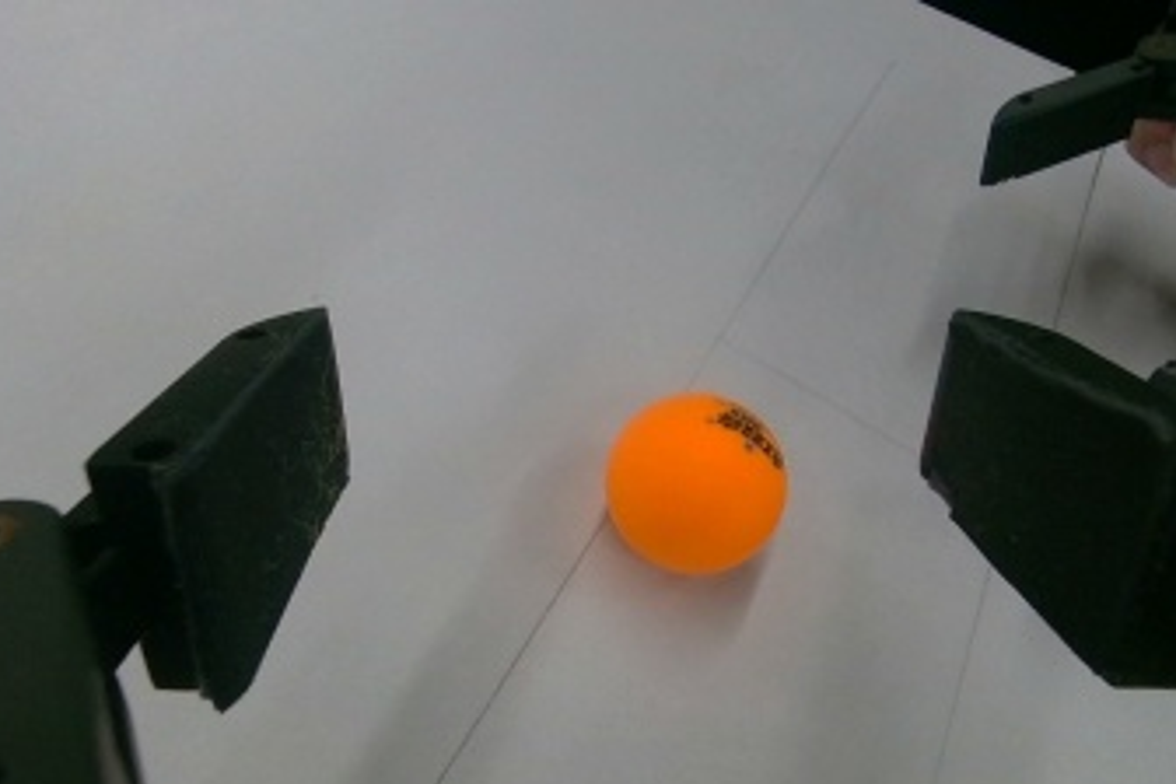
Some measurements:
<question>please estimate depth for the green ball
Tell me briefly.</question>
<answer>This photo doesn't show any green ball.</answer>
